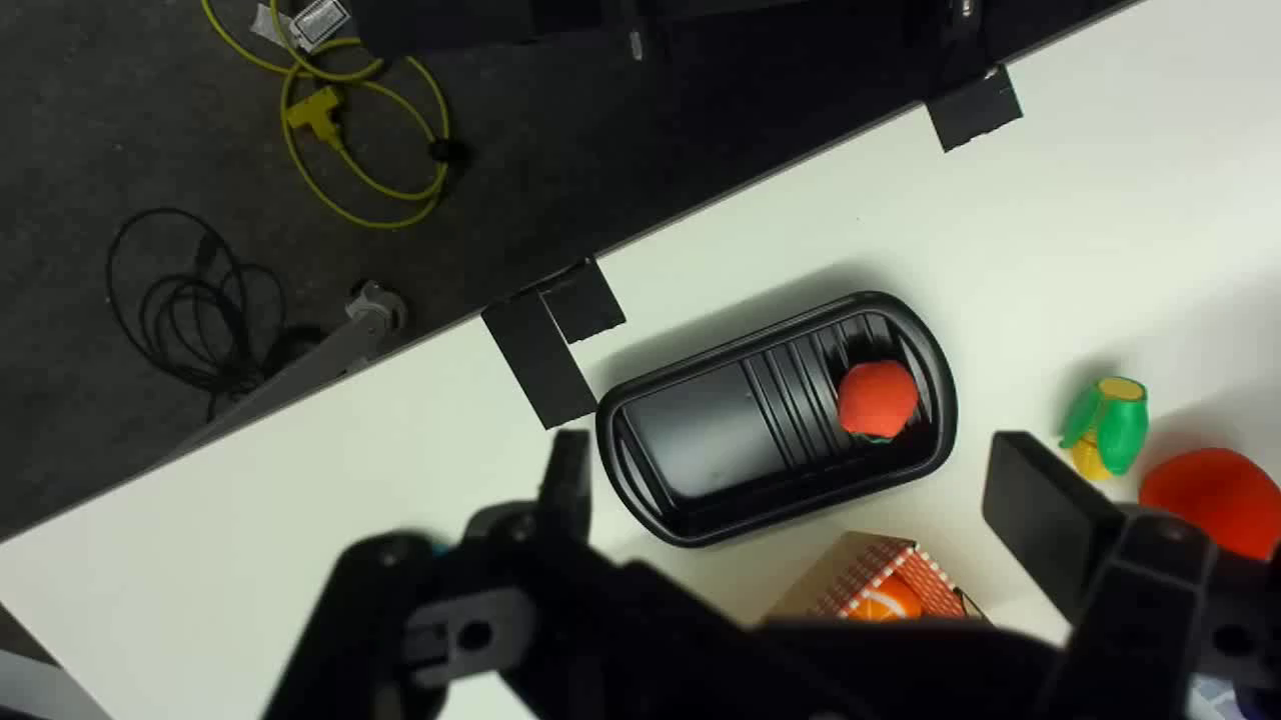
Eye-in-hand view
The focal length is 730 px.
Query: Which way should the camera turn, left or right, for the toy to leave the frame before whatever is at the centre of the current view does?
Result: left
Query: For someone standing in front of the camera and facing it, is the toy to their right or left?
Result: left
